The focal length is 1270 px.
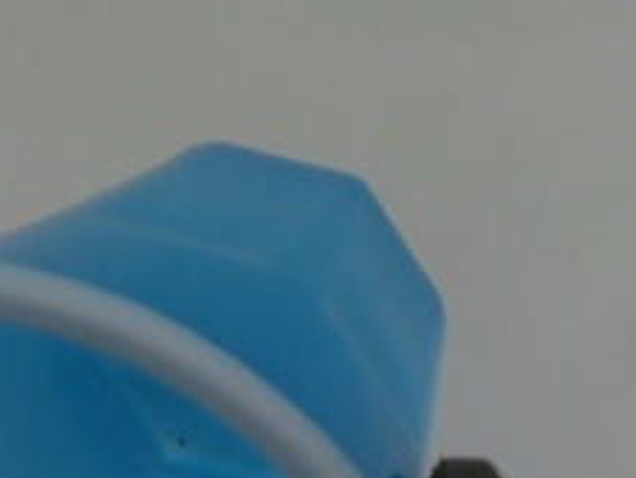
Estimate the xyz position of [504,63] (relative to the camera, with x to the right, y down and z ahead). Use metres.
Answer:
(0.031, -0.029, 0.214)

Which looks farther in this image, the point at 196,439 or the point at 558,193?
the point at 558,193

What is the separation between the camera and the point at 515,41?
0.21 m

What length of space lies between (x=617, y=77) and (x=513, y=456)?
2.68 inches

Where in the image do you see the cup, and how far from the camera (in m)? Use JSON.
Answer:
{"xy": [66, 456], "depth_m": 0.149}

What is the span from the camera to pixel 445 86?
216 mm

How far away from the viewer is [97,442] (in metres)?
0.15

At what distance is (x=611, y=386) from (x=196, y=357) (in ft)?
0.31

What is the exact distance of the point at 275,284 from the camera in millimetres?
193

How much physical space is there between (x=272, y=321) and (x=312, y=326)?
0.035ft

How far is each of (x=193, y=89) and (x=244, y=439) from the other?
8.8 centimetres

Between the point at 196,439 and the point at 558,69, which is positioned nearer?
the point at 196,439

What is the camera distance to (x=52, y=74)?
8.95 inches

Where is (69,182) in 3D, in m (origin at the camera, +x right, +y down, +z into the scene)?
(-0.045, -0.010, 0.230)

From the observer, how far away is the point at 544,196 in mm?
217

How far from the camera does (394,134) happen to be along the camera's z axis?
0.719ft

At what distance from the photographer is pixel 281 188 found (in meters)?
0.22
